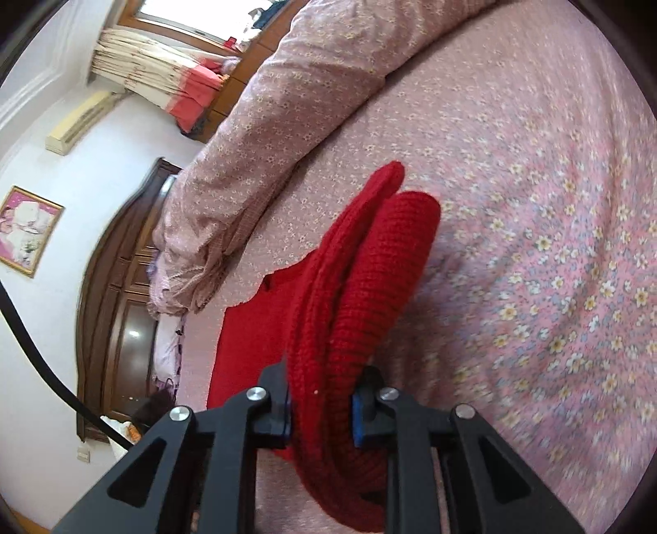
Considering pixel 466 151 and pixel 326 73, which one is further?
pixel 326 73

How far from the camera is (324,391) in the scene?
0.080 m

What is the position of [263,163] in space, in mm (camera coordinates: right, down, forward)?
(-90, -193, 373)

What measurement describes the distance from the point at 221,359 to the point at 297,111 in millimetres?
428

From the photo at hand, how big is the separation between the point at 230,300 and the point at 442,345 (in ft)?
1.521

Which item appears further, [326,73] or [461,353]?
[326,73]

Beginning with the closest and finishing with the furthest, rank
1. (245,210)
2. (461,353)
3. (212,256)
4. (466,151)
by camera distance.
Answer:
(461,353)
(466,151)
(245,210)
(212,256)

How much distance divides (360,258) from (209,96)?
2.485 m

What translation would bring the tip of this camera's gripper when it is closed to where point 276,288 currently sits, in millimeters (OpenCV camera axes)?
(-62, -27, 231)

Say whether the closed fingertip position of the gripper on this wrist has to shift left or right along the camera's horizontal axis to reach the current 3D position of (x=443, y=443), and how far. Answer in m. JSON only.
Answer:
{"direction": "right", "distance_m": 0.040}

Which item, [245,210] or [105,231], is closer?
[245,210]

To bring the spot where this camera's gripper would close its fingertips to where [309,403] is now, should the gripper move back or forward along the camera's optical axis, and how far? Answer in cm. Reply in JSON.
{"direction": "back", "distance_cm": 5.3}

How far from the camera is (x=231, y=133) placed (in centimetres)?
34.3

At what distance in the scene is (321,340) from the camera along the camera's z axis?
8.7 centimetres

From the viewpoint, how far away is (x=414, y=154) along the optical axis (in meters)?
0.224

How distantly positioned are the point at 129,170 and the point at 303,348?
2284 millimetres

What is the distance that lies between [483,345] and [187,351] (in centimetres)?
87.7

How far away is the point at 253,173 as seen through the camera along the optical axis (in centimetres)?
38.8

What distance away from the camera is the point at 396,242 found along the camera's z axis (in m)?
0.094

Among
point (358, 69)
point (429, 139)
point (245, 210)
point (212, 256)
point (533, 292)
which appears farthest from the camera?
point (212, 256)

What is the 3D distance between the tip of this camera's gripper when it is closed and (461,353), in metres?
0.098

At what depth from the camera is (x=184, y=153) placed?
6.240 ft

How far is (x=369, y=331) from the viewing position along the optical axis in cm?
8.9

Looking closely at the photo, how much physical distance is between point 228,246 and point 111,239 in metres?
1.420

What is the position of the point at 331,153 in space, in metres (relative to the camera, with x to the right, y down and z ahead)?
(0.020, -0.198, 0.355)

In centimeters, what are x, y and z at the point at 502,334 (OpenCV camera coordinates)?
(11.6, 3.4, 12.5)

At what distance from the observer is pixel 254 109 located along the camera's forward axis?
31.2 cm
